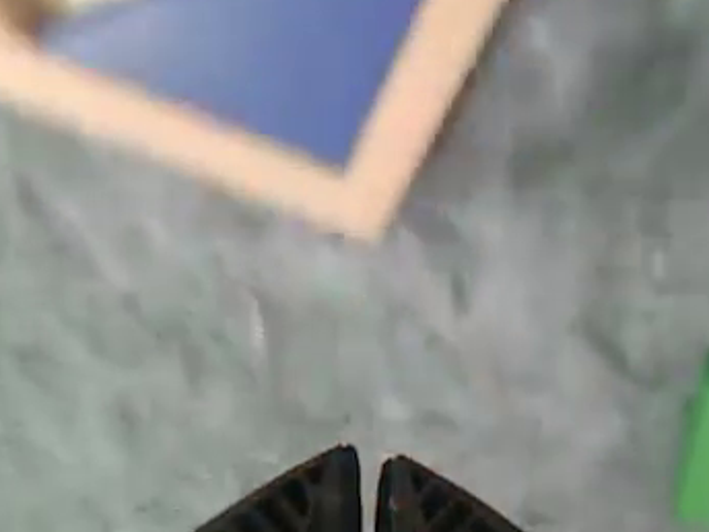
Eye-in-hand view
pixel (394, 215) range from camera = 16.2 centimetres
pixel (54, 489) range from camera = 21.5 centimetres
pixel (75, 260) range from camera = 17.5 centimetres
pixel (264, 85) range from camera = 14.1 centimetres
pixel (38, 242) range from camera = 17.3 centimetres
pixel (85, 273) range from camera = 17.6 centimetres
